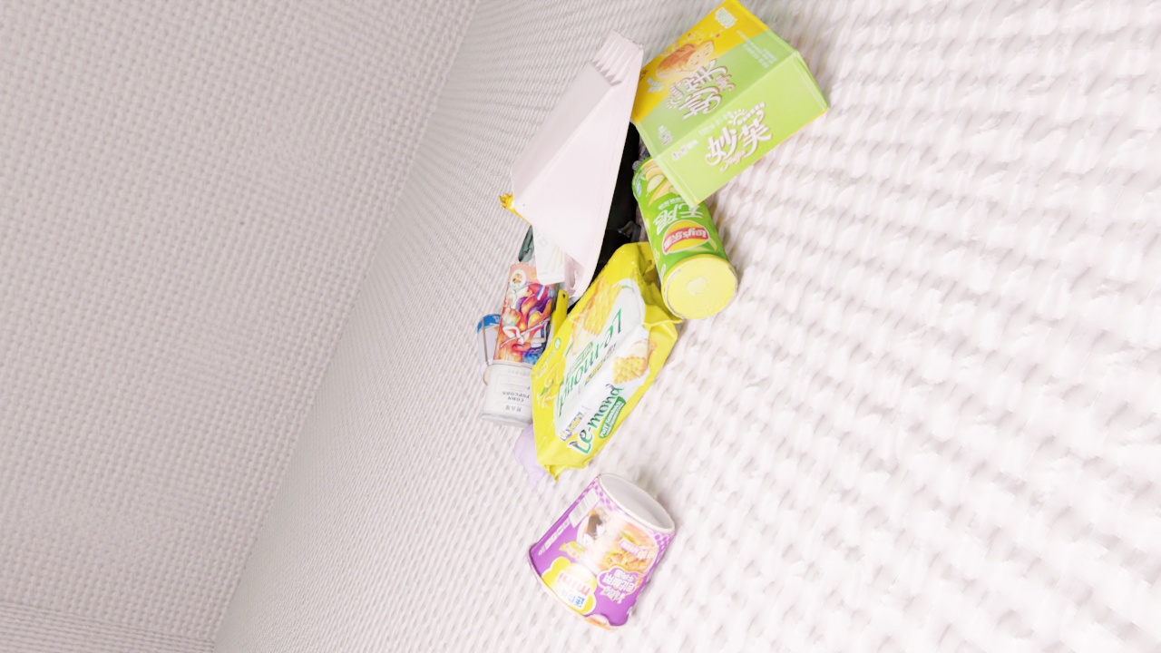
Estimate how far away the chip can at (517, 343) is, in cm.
112.5
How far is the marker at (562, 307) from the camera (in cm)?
112.9
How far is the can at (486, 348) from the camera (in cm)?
127.5
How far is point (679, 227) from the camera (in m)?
0.816
